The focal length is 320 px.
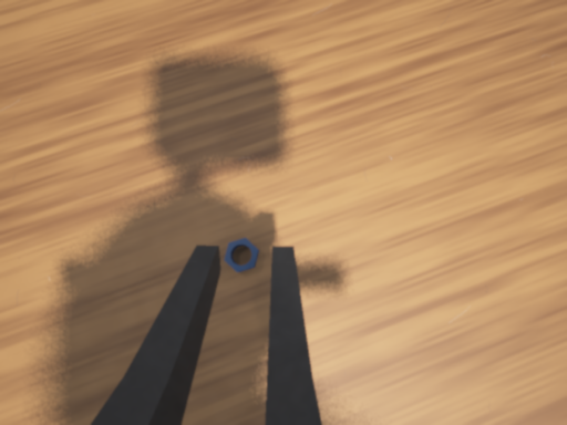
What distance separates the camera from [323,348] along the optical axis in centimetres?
13.5

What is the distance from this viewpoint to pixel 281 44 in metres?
0.162

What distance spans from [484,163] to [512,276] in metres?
0.052

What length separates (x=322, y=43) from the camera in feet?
0.533

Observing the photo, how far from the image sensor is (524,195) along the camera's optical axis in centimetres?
14.8

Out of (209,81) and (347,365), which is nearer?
(347,365)

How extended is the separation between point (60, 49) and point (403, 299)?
0.202 m

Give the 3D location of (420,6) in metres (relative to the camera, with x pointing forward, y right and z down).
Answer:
(0.168, 0.071, -0.107)

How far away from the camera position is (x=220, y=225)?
14.4 cm

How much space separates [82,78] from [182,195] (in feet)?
0.257

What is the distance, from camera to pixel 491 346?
13.5cm

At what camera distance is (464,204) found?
0.147 m

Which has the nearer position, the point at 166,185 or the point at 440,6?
the point at 166,185

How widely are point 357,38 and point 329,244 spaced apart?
106 millimetres

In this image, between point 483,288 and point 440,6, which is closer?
point 483,288

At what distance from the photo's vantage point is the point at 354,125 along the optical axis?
154 millimetres

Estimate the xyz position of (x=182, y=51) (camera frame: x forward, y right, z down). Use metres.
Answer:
(0.161, -0.050, -0.080)

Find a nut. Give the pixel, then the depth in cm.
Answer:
(233, 249), 13.7 cm
